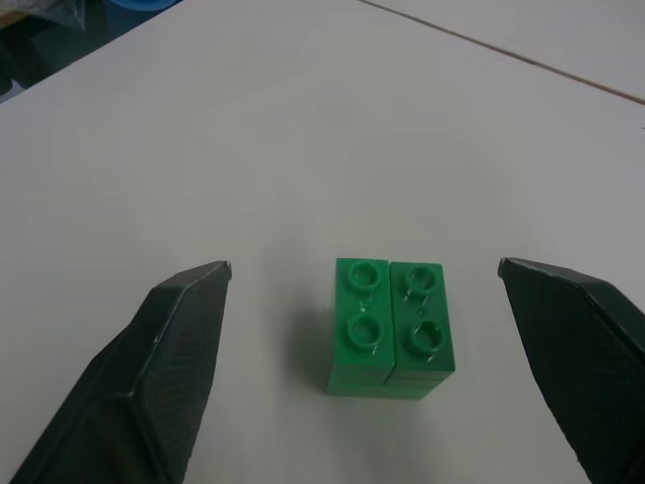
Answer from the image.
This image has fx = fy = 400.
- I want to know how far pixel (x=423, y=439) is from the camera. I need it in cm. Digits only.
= 11.5
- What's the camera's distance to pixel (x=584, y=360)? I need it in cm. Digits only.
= 6.9
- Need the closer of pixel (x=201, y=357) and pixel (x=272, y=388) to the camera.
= pixel (x=201, y=357)
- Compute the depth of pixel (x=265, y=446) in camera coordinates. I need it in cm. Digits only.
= 11.3
